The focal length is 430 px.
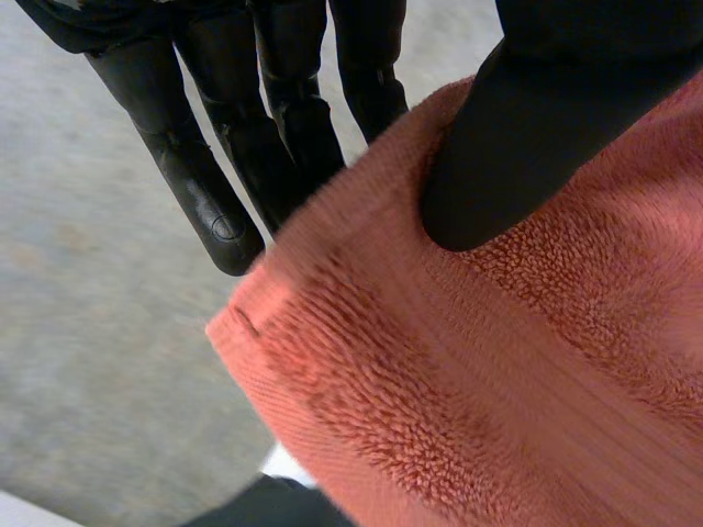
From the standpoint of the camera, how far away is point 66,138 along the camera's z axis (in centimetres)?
58.8

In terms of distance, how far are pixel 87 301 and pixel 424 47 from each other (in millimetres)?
675

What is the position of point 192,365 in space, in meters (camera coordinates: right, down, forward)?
(-0.237, 0.145, 0.636)

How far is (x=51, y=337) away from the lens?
1.909 ft

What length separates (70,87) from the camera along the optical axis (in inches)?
23.18

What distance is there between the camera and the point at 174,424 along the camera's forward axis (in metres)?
0.629

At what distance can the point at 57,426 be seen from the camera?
58.5cm

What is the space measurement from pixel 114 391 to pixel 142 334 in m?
0.087

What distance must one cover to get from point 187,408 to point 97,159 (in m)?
0.380

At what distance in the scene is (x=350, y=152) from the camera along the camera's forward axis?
2.333 ft

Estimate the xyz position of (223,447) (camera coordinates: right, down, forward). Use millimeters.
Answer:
(-195, 273, 649)

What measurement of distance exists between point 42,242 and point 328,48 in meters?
0.513

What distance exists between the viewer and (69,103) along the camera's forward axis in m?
0.588

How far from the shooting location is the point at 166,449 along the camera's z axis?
626 millimetres

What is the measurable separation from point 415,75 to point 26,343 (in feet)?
2.363

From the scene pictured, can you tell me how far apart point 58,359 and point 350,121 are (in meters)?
0.557

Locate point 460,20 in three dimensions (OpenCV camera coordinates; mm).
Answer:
(195, -447, 773)

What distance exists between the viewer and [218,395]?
64.7cm
